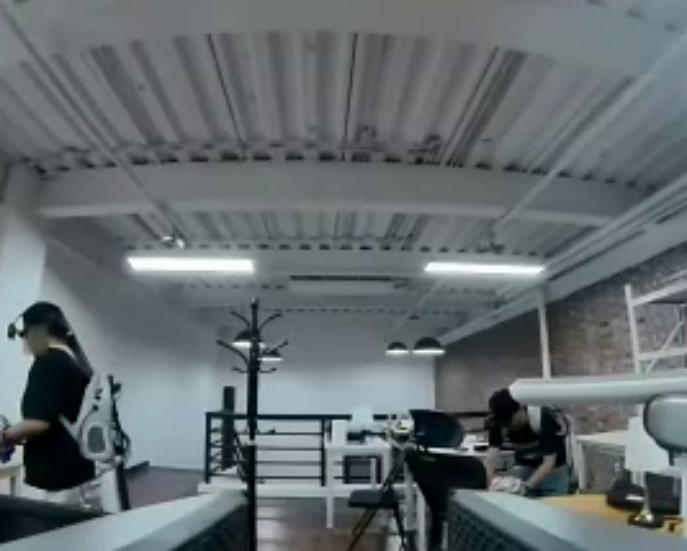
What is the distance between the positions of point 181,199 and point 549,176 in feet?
8.429

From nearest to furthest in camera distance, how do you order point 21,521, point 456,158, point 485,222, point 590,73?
point 21,521 → point 590,73 → point 456,158 → point 485,222

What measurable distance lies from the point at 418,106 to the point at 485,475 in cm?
208.0

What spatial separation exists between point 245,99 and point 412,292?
10.732 feet

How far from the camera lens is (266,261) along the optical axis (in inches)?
182.15

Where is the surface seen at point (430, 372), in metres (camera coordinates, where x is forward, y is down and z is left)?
(5.005, 1.280, -1.172)

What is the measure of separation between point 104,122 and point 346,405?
13.261 feet

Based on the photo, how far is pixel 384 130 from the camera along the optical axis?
2559mm

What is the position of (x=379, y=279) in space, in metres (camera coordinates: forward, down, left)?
(4.894, 0.044, -0.456)

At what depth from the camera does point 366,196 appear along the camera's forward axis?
2829 mm

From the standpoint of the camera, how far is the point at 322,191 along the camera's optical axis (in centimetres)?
282.6

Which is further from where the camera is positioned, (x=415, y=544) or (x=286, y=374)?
(x=286, y=374)

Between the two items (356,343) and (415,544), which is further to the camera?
(356,343)

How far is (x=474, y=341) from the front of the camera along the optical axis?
5248 mm

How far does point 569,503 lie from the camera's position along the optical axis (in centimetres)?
135.5

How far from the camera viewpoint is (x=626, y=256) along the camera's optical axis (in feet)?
11.066

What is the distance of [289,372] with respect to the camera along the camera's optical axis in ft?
15.967

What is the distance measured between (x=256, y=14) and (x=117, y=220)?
308.1cm

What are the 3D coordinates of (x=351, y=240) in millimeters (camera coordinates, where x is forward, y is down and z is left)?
(4461, -403, -89)

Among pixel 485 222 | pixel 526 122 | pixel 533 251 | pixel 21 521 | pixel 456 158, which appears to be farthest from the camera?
pixel 533 251

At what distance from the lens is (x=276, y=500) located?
3.776 m

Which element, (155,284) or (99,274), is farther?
(155,284)

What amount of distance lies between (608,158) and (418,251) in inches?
95.99
